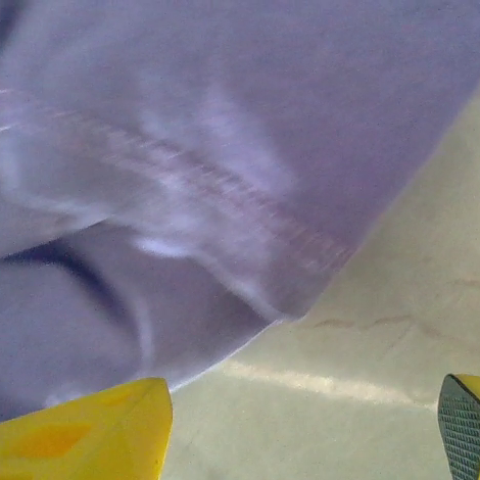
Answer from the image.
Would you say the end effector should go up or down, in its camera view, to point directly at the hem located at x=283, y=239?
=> up
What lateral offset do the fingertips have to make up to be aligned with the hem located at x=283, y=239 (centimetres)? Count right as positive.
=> -0.6
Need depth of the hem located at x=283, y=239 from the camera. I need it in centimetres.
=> 11.4
